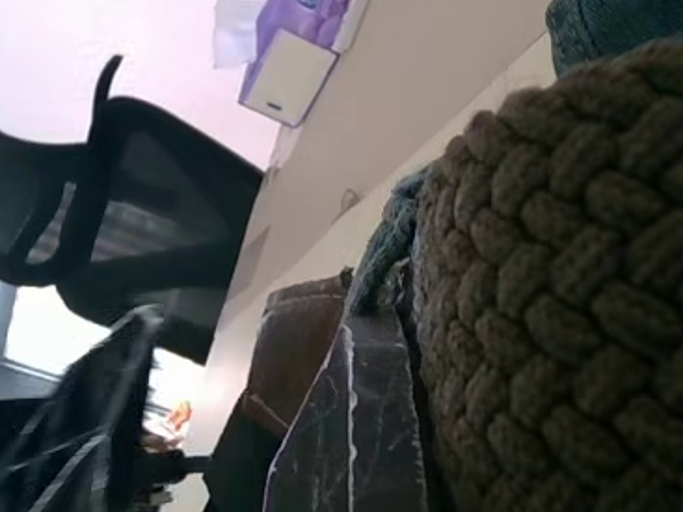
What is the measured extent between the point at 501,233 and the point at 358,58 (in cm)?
52.4

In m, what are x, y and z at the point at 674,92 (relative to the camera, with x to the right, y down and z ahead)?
(0.028, -0.014, 0.059)

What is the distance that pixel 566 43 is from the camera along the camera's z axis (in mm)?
209

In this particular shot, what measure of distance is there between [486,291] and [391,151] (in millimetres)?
327

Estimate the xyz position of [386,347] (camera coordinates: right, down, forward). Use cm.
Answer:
(0.5, 0.9, 7.5)

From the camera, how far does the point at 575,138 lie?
0.203 ft

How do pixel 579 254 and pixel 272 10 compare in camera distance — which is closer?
pixel 579 254

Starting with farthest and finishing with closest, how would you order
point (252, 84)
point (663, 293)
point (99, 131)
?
point (99, 131)
point (252, 84)
point (663, 293)

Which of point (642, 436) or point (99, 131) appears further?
point (99, 131)

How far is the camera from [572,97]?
0.063 m

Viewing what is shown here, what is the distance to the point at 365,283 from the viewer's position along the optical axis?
89 millimetres

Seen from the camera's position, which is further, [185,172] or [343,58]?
[185,172]

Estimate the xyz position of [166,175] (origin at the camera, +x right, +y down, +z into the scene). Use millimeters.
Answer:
(-240, -110, 1017)

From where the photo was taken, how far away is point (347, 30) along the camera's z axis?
2.049 ft

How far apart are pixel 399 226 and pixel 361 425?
31 millimetres

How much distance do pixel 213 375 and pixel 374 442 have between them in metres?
0.626

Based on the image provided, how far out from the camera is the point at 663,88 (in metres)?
0.059

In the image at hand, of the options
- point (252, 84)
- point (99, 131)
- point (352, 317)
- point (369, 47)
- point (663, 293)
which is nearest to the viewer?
point (663, 293)

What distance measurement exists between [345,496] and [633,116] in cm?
4.0

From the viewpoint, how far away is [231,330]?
0.666 m

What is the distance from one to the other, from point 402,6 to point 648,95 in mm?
456

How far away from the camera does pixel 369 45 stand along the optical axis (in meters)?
0.543

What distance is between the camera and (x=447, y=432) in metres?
0.065
